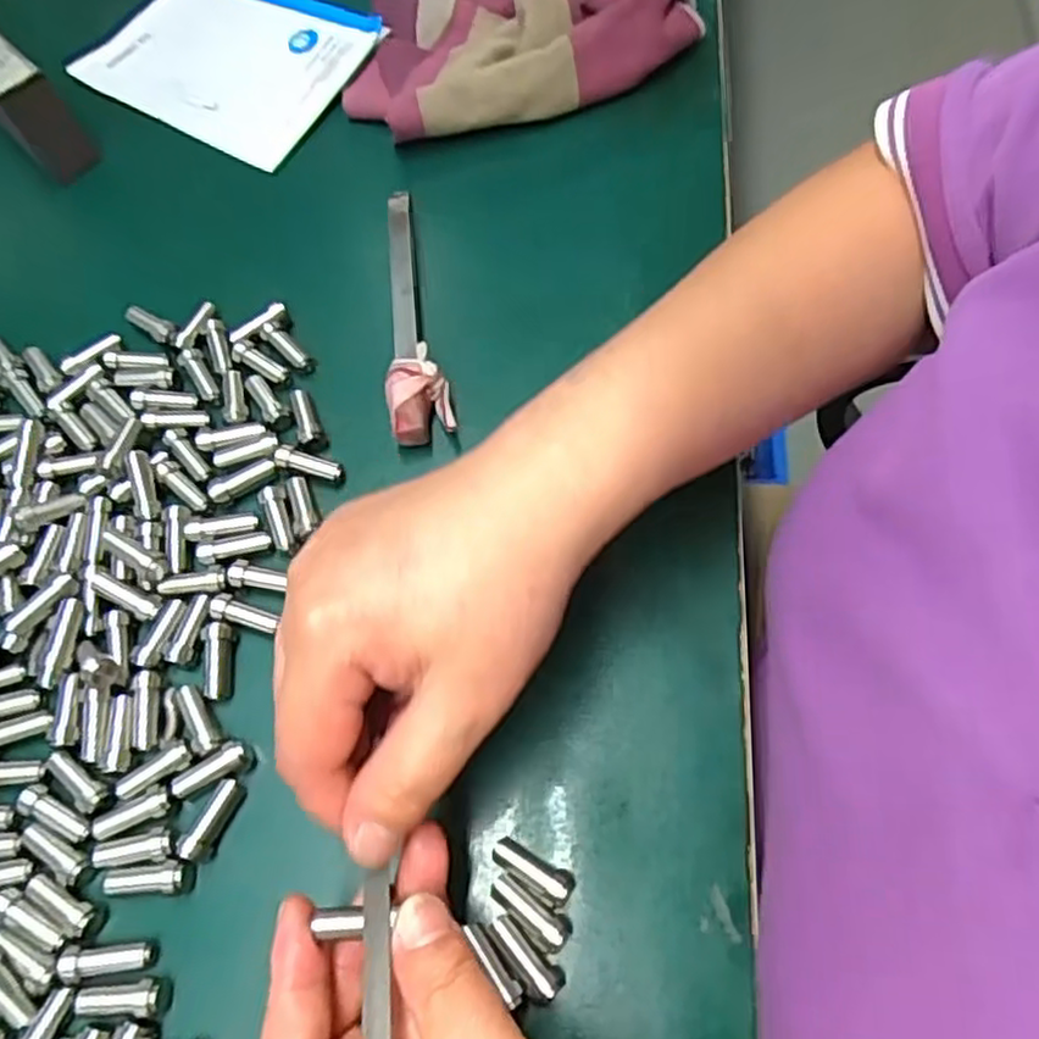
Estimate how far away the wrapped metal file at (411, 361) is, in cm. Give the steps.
Edges: (398, 192), (448, 433)
True size ≈ 10.6 cm
Apparent size = √((448 - 398)² + (433 - 192)²) = 246 px
Focal length ≈ 840 px
Distance = focal length × true size / apparent size = 840 × 10.6 / 246 = 36.2 cm
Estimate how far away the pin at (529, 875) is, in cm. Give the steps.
Edges: (492, 850), (570, 895)
True size ≈ 2.9 cm
Apparent size = √((570 - 492)² + (895 - 850)²) = 90 px
Distance = focal length × true size / apparent size = 840 × 2.9 / 90 = 27.1 cm
